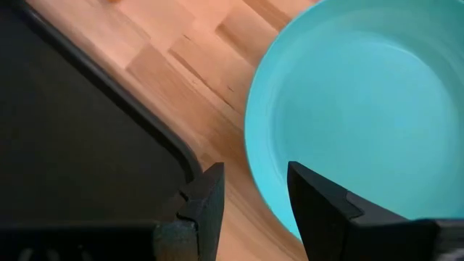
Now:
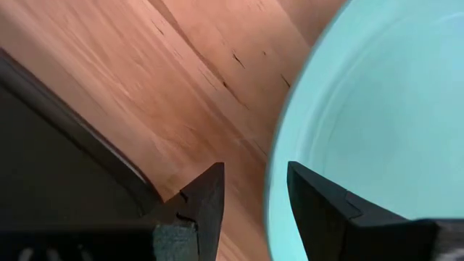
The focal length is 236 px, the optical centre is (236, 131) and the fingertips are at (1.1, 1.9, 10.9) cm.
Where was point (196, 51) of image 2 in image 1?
[208, 87]
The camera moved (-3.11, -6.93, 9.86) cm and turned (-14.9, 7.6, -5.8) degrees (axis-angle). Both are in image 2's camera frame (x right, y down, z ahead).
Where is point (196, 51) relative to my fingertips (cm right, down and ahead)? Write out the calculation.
Match in image 1: (208, 87)
Lens distortion: small
With the camera's turn undone = (208, 87) rotated by (14.9, -7.6, 5.8) degrees = (180, 12)
Disparity in y = 12 - 51 = -39 px
Pixels from centre = 12 - 131 = -119 px
Depth = (focal length × move down - pixels from centre × move ahead) / disparity = (236 × (-6.93) - (-119) × 9.86) / (-39) = (-1635.48 - (-1173.34)) / (-39) = -462.14 / (-39) = 11.8 cm
Right of the camera = (x - centre x) × depth / focal length = (196 - 236) × 11.8 / 236 = -2.0 cm
Down from the camera = (y - centre y) × depth / focal length = (51 - 131) × 11.8 / 236 = -4.0 cm
From the fingertips = (right, down, depth) - fingertips = (-2.0, -4.0, 11.8) - (1.1, 1.9, 10.9) = (-3.1, -5.9, 0.9) cm
If I closed now, would that point be between the fingertips? no
